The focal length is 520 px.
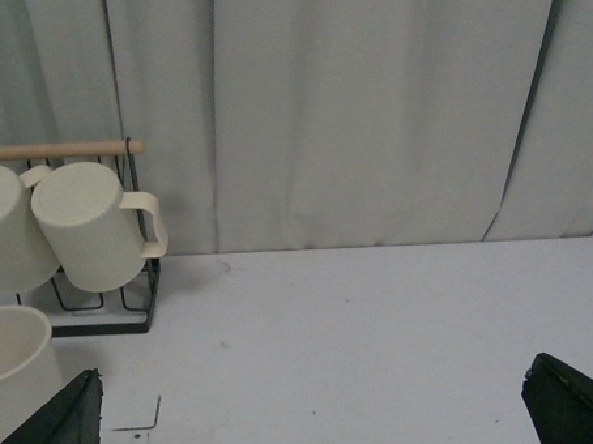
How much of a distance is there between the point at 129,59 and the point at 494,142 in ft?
1.298

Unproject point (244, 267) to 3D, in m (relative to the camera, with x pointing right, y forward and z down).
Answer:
(-0.063, 0.629, 0.055)

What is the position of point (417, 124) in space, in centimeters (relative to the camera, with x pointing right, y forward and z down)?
(12.8, 57.8, -10.3)

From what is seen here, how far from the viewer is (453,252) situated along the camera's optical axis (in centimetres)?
67.6

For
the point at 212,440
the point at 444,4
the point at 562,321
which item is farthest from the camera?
the point at 562,321

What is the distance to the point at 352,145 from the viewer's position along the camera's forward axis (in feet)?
1.913

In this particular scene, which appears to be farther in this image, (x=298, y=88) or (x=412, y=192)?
(x=412, y=192)

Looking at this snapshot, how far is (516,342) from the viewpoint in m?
0.521

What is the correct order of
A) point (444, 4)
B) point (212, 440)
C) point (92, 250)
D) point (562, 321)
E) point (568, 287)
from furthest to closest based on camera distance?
1. point (568, 287)
2. point (562, 321)
3. point (444, 4)
4. point (92, 250)
5. point (212, 440)

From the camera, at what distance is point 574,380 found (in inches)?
3.54

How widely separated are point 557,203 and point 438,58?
0.846ft

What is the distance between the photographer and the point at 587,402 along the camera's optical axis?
0.085 meters

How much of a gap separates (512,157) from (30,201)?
0.516 meters

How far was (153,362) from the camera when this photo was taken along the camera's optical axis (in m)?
0.472

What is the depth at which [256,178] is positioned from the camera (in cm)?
58.9

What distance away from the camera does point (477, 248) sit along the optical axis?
68.4 centimetres

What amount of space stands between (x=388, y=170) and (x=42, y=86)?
0.378 metres

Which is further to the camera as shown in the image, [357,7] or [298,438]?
[357,7]

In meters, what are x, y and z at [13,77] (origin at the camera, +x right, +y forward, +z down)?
(-0.274, 0.489, -0.141)

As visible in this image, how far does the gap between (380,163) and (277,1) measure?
0.210 metres

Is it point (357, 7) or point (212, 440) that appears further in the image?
point (357, 7)

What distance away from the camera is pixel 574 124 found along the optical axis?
59.5 centimetres

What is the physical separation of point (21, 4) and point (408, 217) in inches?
18.57
